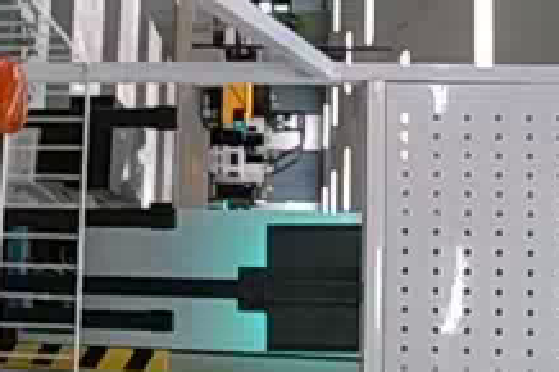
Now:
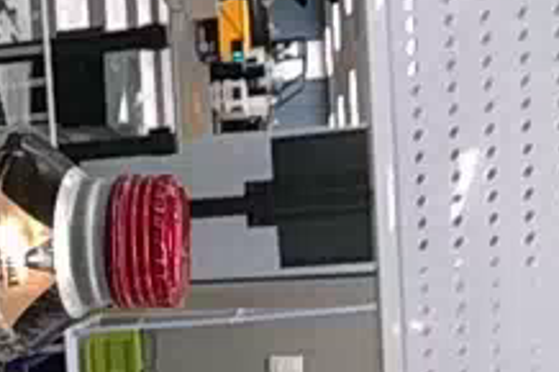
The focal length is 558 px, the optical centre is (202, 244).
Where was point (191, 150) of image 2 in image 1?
[188, 227]
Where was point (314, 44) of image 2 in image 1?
[312, 118]
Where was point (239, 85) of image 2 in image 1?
[237, 152]
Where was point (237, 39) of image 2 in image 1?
[239, 109]
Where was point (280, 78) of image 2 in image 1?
[278, 147]
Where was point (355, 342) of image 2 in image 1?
out of view
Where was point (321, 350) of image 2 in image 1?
out of view
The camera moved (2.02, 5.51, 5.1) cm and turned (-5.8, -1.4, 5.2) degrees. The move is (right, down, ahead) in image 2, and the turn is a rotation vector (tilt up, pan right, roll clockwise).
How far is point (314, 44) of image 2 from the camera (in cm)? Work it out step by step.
In image 1: (312, 118)
Lens distortion: small
With the camera's turn undone = (312, 118) rotated by (5.8, 1.4, -5.2) degrees = (315, 46)
Disparity in y = 46 - 44 = 2 px, too small to triangulate
Depth ≈ 855.7 cm
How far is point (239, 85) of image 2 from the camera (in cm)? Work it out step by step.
In image 1: (237, 152)
Lens distortion: small
With the camera's turn undone = (237, 152) rotated by (5.8, 1.4, -5.2) degrees = (240, 89)
Disparity in y = 89 - 85 = 4 px, too small to triangulate
Depth ≈ 854.8 cm
